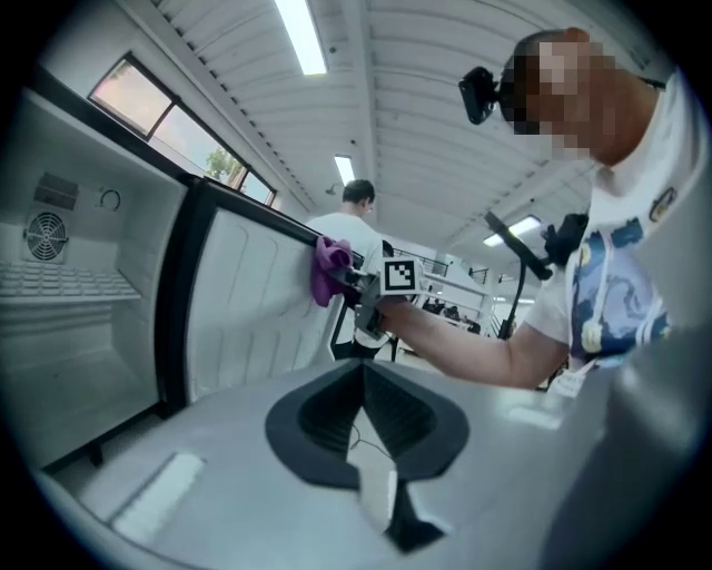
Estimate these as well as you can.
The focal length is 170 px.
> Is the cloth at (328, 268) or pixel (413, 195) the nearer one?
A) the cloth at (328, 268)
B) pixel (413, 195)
A) the cloth at (328, 268)
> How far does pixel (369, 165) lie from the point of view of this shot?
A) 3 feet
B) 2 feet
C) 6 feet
C) 6 feet
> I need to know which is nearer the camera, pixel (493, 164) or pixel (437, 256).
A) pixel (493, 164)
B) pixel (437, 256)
A) pixel (493, 164)
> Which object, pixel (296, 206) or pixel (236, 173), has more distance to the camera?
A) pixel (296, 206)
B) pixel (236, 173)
A) pixel (296, 206)
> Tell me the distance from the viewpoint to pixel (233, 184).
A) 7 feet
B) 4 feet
A) 7 feet
